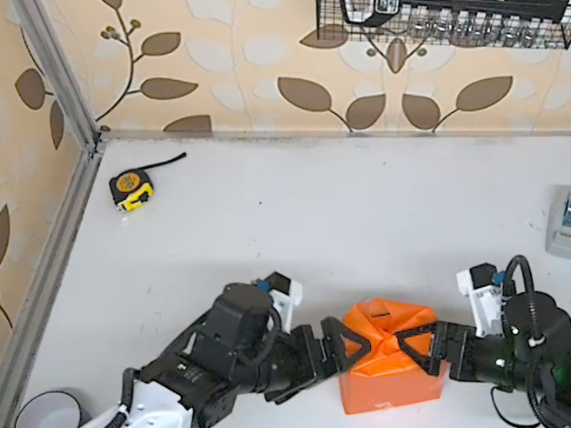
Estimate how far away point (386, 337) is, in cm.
81.6
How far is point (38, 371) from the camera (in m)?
0.95
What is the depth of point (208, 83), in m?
1.17
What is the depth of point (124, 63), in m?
1.14
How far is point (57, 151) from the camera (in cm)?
116.9
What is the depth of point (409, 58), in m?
1.13
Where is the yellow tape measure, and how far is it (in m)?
(129, 187), 1.109 m
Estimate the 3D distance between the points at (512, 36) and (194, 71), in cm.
56.6
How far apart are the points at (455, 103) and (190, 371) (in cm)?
76.6
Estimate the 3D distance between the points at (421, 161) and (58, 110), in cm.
67.5
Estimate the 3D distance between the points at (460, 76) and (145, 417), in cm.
82.0
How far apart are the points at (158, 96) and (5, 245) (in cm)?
37.3
